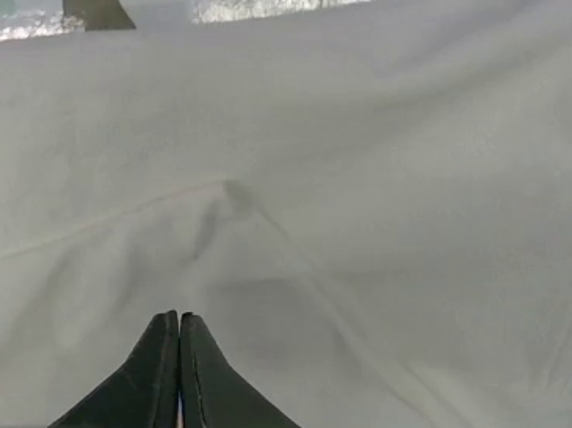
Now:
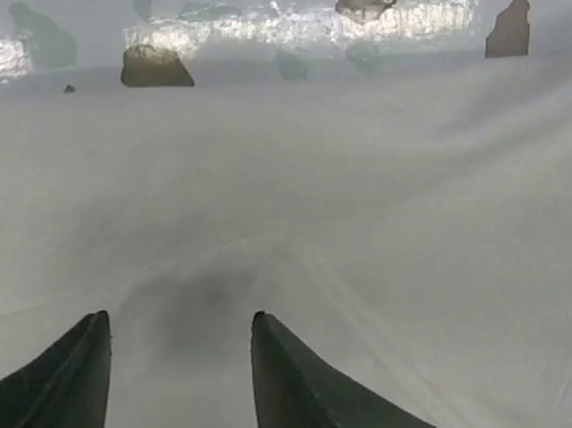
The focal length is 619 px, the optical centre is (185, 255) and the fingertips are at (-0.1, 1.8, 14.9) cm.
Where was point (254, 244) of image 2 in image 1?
[196, 199]
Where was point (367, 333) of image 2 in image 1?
[326, 299]
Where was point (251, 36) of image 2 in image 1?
out of view
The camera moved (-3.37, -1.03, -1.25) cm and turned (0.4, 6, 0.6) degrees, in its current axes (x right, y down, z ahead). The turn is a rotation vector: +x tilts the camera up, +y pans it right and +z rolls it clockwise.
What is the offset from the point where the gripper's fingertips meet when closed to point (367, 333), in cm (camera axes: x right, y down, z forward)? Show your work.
In image 1: (326, 299)
Lens distortion: small
With the camera's turn undone = (326, 299) rotated by (-0.4, -6, -0.6) degrees = (260, 301)
Parallax in x = 260 - 367 = -107 px
Pixels from centre = 260 - 185 = 75 px
Depth = (focal length · move right - pixels from centre · move ahead) / parallax = (619 · (-3.37) - 75 · (-1.25)) / (-107) = (-2086.03 - (-93.75)) / (-107) = -1992.28 / (-107) = 18.6 cm
Right of the camera = (x - centre x) · depth / focal length = (367 - 185) · 18.6 / 619 = 5.5 cm
Down from the camera = (y - centre y) · depth / focal length = (333 - 255) · 18.6 / 619 = 2.3 cm
Offset = (right, down, depth) - fingertips = (5.5, 2.3, 18.6) - (-0.1, 1.8, 14.9) = (5.6, 0.5, 3.7) cm
Between the fingers? no
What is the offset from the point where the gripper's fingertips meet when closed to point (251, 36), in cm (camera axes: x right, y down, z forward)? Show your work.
In image 1: out of view, so can't triangulate
Depth ≈ 17.1 cm
Right of the camera = (x - centre x) · depth / focal length = (251 - 185) · 17.1 / 619 = 1.8 cm
Down from the camera = (y - centre y) · depth / focal length = (36 - 255) · 17.1 / 619 = -6.0 cm
Offset = (right, down, depth) - fingertips = (1.8, -6.0, 17.1) - (-0.1, 1.8, 14.9) = (1.9, -7.8, 2.2) cm
Between the fingers? no
